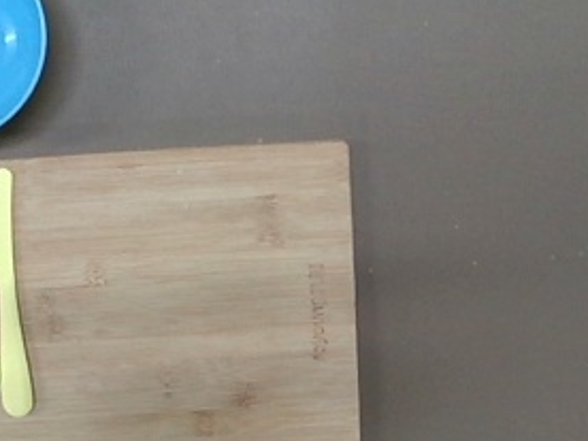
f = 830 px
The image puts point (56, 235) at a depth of 55.5 centimetres.
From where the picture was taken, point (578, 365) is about 61.5 centimetres away.
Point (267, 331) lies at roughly 57.7 centimetres from the camera.
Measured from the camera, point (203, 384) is 57.8 centimetres away.
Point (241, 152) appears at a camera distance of 55.9 centimetres.
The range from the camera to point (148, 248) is 56.2 centimetres.
